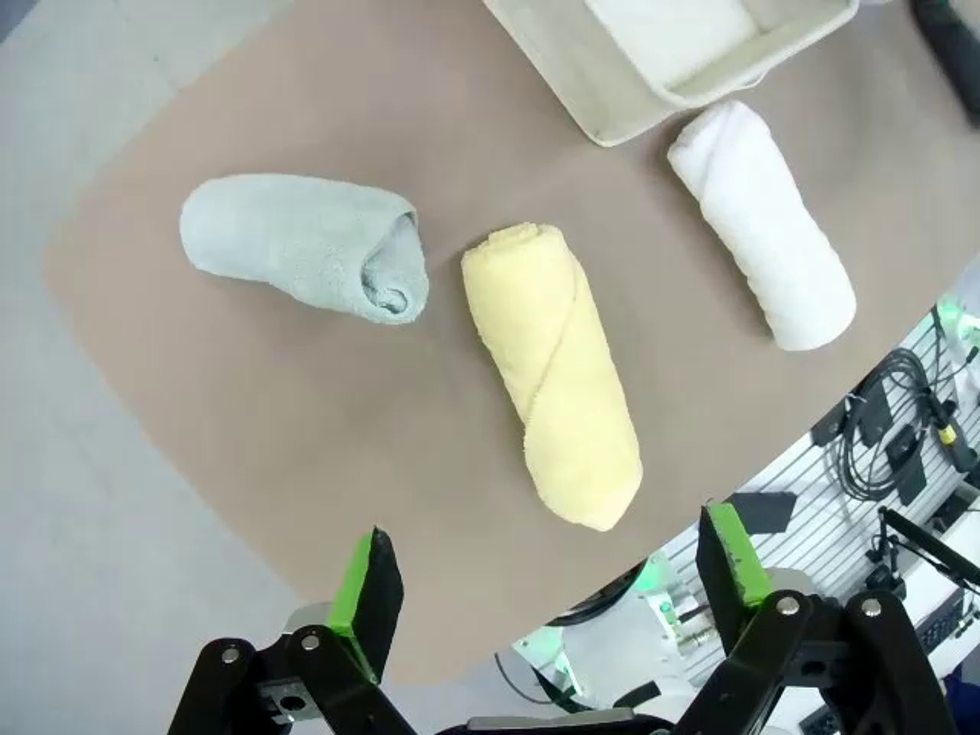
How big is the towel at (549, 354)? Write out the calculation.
Real span ≈ 23.7 cm
Endpoints: (505, 231), (611, 528)
Span in the image = √((611 − 505)² + (528 − 231)²) = 315 px
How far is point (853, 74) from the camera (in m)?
0.42
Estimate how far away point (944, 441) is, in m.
0.70
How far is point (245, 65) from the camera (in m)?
0.36
